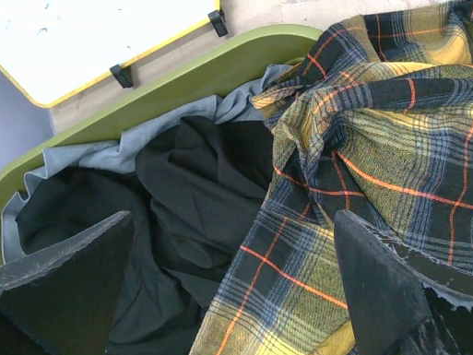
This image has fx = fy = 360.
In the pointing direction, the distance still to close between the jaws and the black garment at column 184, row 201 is 9 cm.
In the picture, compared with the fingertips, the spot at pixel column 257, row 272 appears lower.
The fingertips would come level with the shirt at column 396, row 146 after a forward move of 5 cm.
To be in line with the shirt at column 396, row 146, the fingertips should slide 8 cm to the right.
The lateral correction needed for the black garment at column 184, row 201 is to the left.
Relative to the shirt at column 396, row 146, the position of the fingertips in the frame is lower.
